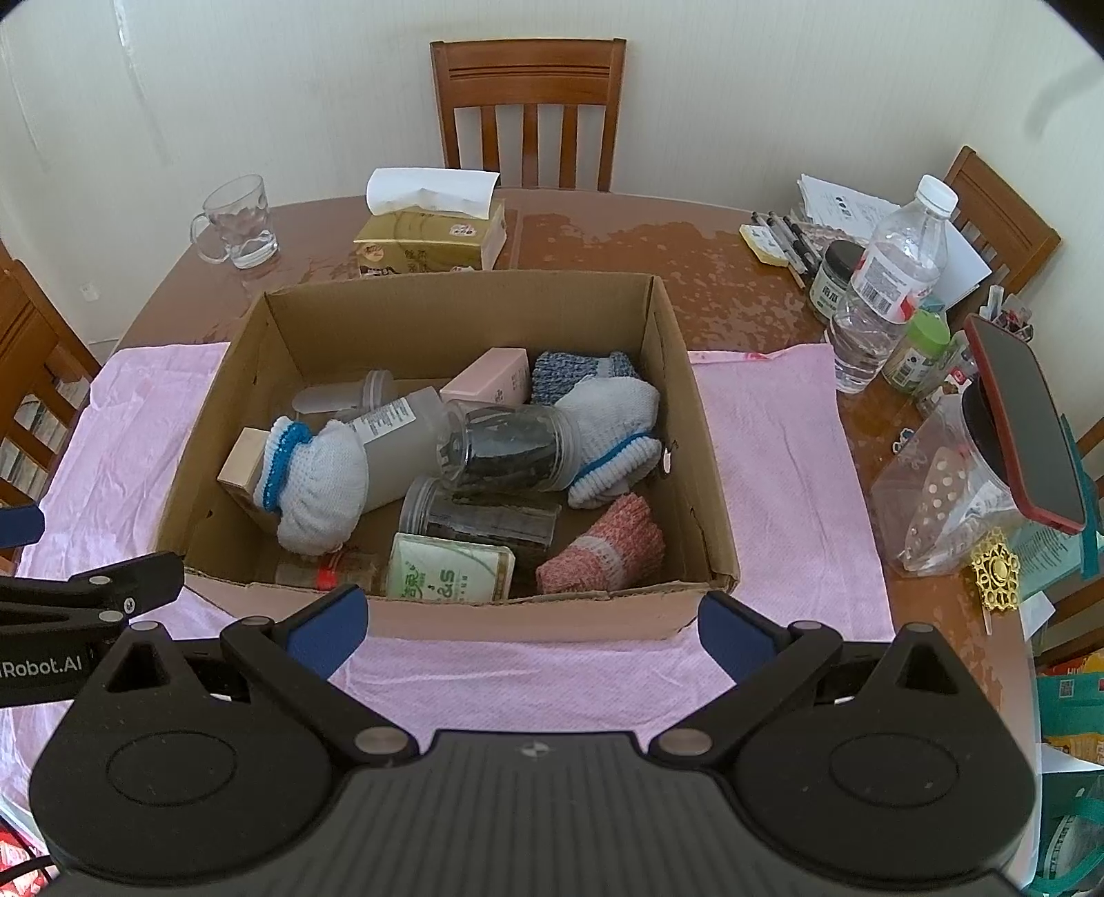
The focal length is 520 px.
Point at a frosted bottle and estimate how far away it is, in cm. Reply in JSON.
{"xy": [400, 449], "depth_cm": 30.7}
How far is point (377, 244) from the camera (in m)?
0.44
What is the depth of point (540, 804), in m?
0.05
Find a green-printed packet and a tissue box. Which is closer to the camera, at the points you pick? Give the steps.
Green-printed packet: pixel (449, 568), depth ≈ 25.6 cm
Tissue box: pixel (432, 234), depth ≈ 43.4 cm
Compare the depths: 25.6 < 43.4
Closer: green-printed packet
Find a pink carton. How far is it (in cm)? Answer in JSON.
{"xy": [490, 376], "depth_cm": 34.0}
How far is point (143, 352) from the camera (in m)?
0.44
